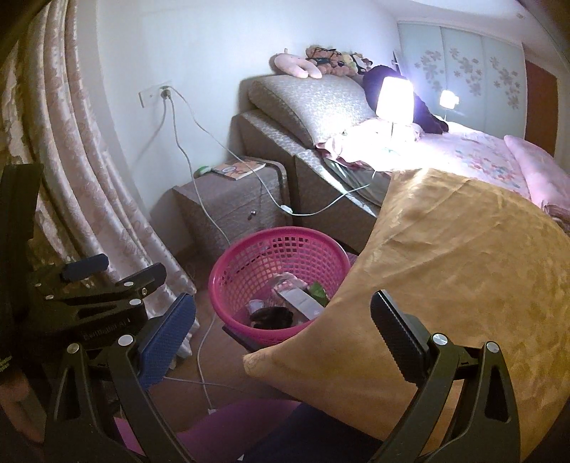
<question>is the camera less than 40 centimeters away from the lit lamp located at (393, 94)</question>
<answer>No</answer>
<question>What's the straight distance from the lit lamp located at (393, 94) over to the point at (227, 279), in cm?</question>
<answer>Best guess: 87.8 centimeters.</answer>
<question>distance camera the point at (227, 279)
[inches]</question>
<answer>The point at (227, 279) sits about 13.8 inches away.</answer>
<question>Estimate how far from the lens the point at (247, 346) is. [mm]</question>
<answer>Maybe 413 millimeters.</answer>
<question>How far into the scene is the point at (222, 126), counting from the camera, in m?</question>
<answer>Approximately 1.070 meters.</answer>
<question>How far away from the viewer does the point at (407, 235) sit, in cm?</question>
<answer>24.5 centimeters, roughly.</answer>
